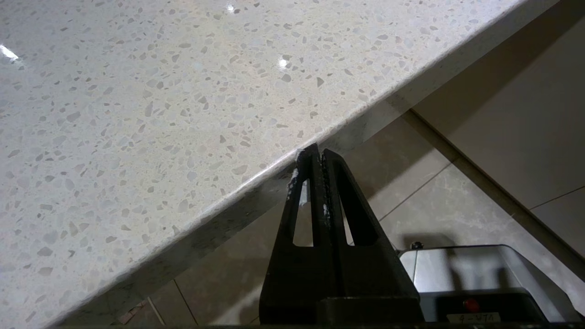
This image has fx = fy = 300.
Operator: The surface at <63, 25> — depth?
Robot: 16.8 cm.
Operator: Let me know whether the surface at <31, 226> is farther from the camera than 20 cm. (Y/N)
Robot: N.
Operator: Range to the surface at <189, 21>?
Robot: 16.1 cm.
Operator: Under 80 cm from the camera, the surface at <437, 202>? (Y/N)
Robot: N.
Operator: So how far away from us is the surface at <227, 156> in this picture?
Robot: 12.1 cm.
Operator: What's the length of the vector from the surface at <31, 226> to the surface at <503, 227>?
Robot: 111.8 cm.
